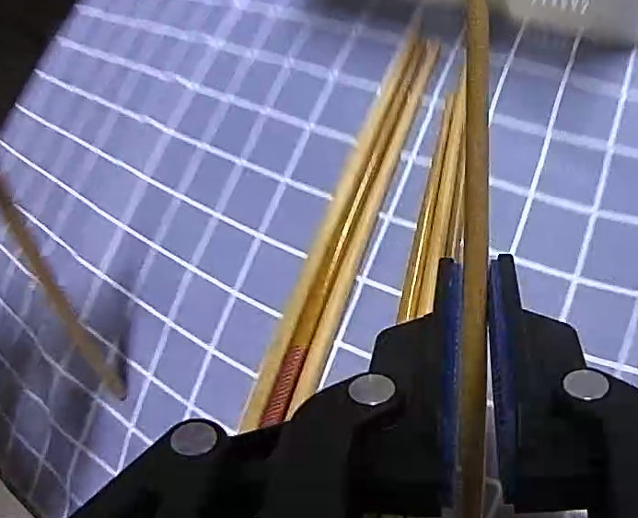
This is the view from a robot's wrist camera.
In this picture, how far from the camera is point (335, 20)?
A: 433 mm B: 268 mm C: 166 mm D: 699 mm
B

Point (356, 305) is how far from the camera?
A: 225 mm B: 334 mm
A

Could you check if point (270, 235) is closer to the camera than 120 mm?
A: Yes B: No
B

the depth at point (75, 96)?
A: 140 mm B: 216 mm C: 510 mm D: 332 mm
D

How far is point (270, 235) from point (539, 71)?
A: 137 mm B: 63 mm C: 29 mm
A

So how far away from us is point (168, 307) in this picture?
A: 580 mm B: 388 mm C: 865 mm D: 260 mm
D

the depth at point (61, 78)?
A: 600 mm B: 343 mm
B

How far is point (539, 71) from where the picture was taken?
A: 219 mm B: 77 mm C: 369 mm D: 130 mm
A

